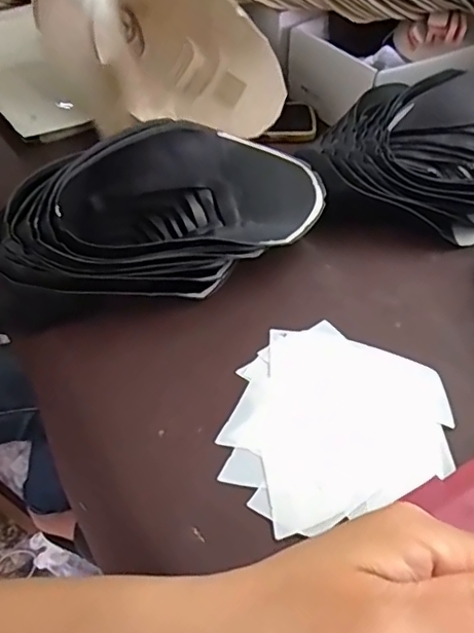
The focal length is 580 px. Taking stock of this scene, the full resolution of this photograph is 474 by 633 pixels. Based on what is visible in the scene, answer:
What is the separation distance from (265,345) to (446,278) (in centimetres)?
19.5

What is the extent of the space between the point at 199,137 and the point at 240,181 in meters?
0.057

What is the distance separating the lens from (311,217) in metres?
0.540

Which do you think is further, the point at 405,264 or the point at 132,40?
the point at 132,40

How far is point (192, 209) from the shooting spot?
0.544 meters

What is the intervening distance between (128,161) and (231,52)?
0.594ft

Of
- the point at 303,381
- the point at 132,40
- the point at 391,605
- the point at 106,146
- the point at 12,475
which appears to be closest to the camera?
the point at 391,605

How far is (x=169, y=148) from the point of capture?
548 mm

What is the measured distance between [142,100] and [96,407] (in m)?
0.351

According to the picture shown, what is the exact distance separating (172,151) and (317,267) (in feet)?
0.582

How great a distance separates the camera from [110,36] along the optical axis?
24.37 inches

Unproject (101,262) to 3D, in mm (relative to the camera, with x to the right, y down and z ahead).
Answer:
(-110, -44, 464)

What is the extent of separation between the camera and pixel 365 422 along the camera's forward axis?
0.428 metres

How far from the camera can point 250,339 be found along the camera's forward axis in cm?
48.8

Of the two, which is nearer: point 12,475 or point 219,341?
point 219,341

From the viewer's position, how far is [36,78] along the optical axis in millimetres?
891

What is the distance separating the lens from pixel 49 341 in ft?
1.657

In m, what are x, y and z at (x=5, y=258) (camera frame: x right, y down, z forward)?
(-0.186, -0.047, 0.460)

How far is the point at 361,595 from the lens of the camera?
16.0cm

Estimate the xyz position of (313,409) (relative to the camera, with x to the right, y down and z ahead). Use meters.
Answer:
(0.057, 0.070, 0.437)

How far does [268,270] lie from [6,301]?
233 mm

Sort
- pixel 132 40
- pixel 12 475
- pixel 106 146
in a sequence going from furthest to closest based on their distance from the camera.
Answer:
pixel 12 475, pixel 132 40, pixel 106 146

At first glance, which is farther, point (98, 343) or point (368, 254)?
point (368, 254)
